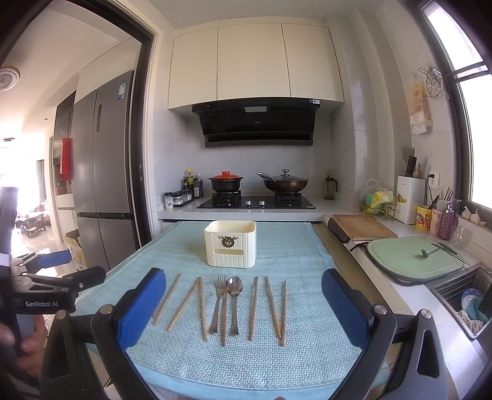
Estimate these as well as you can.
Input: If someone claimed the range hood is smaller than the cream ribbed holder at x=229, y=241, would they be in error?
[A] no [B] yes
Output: [B] yes
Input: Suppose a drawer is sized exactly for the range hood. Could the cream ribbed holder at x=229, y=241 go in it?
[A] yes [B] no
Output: [A] yes
